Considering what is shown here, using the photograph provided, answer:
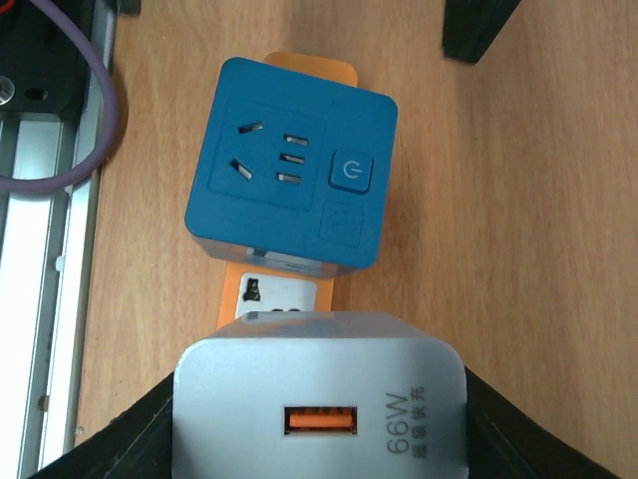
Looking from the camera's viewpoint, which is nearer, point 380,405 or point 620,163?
point 380,405

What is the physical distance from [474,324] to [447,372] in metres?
0.158

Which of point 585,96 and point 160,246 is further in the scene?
point 585,96

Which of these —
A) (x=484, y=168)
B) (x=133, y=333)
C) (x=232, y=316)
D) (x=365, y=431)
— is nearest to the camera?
(x=365, y=431)

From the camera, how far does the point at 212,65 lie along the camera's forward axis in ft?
0.725

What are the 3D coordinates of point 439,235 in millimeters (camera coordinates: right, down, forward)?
(68, -1, 217)

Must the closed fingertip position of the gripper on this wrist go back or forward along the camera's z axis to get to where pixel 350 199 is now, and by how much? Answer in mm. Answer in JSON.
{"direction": "forward", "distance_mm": 26}

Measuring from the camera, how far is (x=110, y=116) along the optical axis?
0.206 meters

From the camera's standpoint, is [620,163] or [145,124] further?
[620,163]

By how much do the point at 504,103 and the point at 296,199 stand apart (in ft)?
0.595

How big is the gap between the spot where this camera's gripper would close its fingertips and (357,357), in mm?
32

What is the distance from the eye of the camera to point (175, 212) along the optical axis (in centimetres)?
20.5

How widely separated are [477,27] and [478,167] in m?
0.129

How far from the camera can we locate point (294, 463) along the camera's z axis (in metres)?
0.065

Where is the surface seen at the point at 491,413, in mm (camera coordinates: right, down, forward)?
(28, 28, 62)

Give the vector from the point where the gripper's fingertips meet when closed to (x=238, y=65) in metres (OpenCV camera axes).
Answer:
(-0.025, -0.088, 0.027)

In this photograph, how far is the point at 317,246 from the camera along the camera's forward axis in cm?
11.7

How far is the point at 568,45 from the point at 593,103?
0.134 feet

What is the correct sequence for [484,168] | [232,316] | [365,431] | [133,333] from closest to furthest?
1. [365,431]
2. [232,316]
3. [133,333]
4. [484,168]

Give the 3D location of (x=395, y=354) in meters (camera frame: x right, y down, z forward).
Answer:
(0.014, 0.020, 0.067)

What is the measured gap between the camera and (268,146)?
120 mm

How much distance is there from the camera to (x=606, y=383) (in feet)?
0.694

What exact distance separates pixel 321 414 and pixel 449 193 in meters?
0.181

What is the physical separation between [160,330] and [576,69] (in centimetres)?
29.0

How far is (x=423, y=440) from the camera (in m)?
0.066

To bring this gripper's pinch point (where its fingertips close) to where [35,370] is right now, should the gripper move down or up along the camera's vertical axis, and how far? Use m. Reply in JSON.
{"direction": "down", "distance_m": 0.031}

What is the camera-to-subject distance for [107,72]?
20.8 centimetres
